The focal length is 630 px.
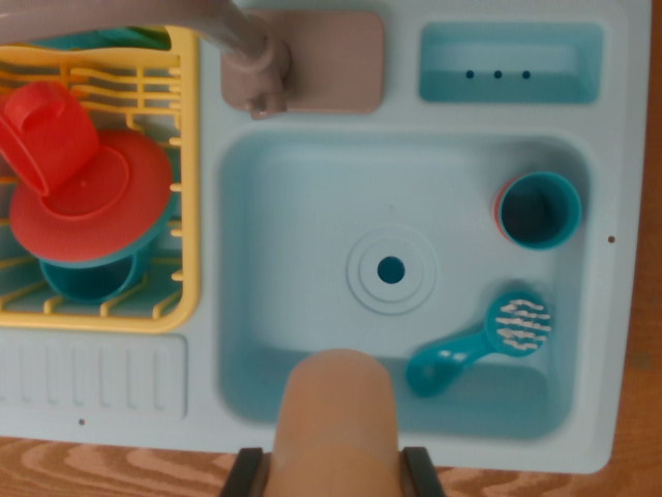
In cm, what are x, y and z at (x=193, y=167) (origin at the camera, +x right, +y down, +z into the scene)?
(-7.7, -4.8, 34.6)

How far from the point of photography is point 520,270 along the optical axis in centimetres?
40.3

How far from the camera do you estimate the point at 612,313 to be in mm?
347

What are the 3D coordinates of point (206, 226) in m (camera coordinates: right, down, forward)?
(-0.073, -0.016, 0.355)

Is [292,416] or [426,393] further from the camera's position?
[426,393]

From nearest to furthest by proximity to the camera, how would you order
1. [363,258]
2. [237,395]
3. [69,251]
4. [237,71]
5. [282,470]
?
[282,470] → [237,71] → [69,251] → [237,395] → [363,258]

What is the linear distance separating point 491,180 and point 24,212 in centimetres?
28.1

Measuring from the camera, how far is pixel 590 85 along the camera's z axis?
0.340 metres

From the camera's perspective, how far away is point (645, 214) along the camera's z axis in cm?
40.3

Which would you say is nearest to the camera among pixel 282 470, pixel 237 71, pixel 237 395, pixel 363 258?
pixel 282 470

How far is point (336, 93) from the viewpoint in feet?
1.063

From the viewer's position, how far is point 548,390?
399 mm

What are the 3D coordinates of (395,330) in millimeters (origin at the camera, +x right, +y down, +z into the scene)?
(40, 50, 418)

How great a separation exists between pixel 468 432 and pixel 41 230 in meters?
0.274

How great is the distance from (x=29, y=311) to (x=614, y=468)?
400mm

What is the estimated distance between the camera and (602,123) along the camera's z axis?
0.328 m

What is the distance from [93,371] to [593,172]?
301 mm

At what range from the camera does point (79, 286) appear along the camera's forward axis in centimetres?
38.4

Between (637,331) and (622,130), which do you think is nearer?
(622,130)

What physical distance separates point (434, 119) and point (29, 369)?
0.275 metres

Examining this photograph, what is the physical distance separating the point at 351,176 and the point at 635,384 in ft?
0.791

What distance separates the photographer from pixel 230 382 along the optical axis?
385 mm

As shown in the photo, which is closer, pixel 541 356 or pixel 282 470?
pixel 282 470
